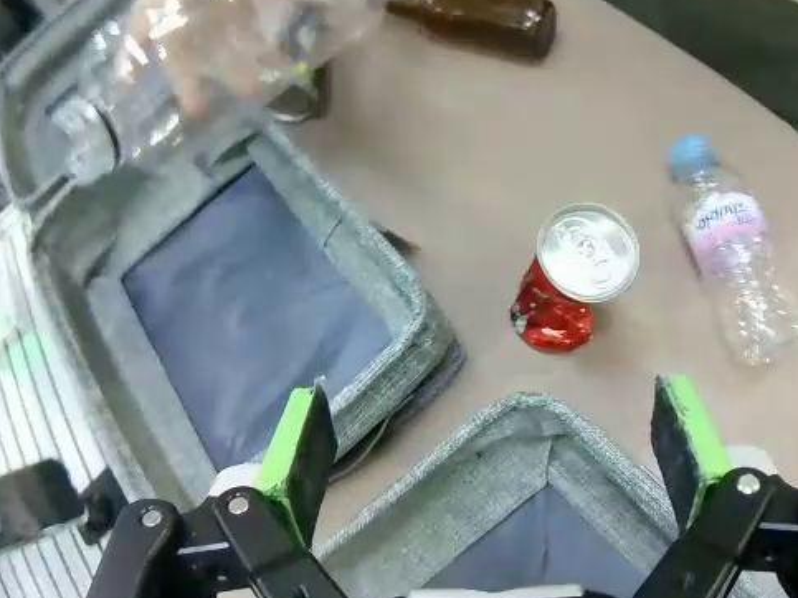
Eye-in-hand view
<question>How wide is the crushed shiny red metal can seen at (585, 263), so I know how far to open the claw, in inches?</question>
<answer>1.7</answer>
